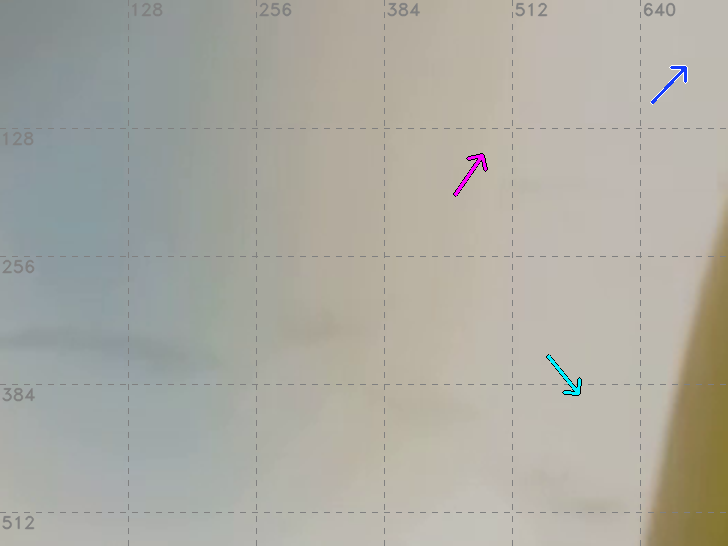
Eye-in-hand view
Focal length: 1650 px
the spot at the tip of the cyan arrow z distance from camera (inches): 8
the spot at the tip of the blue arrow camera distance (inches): 8
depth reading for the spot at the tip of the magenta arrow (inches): 8
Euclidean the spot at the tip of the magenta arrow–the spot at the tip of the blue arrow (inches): 1
